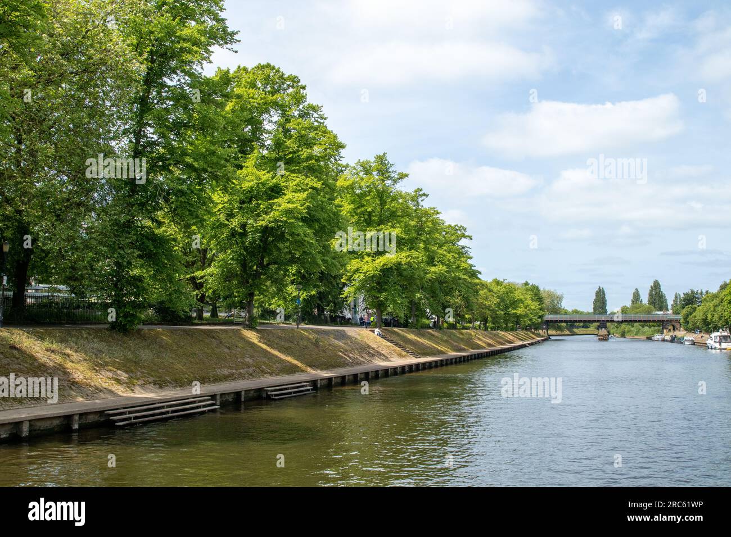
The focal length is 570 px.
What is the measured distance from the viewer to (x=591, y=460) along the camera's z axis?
18609mm

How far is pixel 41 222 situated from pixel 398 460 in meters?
17.9

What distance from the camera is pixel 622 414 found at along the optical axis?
28.3 m

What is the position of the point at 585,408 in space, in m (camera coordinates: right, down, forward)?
(11.62, 7.41, 30.30)

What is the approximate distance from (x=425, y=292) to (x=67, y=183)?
178 feet

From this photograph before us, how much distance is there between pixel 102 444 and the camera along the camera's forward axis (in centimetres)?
1889

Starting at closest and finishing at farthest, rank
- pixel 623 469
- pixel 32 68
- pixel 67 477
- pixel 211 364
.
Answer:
pixel 67 477 → pixel 623 469 → pixel 32 68 → pixel 211 364

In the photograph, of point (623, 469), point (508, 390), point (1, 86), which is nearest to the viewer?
point (623, 469)

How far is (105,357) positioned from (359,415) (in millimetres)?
12107

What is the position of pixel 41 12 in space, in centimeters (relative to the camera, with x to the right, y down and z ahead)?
(-1223, -970, 2169)

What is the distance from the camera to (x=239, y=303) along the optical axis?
4281 cm

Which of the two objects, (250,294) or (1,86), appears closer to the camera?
(1,86)

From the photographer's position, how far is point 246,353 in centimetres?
3675

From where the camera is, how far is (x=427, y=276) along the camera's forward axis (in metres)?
67.3

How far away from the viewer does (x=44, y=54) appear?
25.6 metres

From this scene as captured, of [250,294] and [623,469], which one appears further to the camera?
[250,294]

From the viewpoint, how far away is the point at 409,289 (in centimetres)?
6328

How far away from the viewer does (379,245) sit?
2371 inches

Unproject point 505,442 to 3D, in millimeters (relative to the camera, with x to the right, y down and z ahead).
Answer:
(5209, 6483, 21312)

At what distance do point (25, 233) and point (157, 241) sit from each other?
19.9ft

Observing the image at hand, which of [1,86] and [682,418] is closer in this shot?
[1,86]

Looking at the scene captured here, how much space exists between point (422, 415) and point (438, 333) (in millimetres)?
53079

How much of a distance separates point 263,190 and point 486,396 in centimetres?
2008
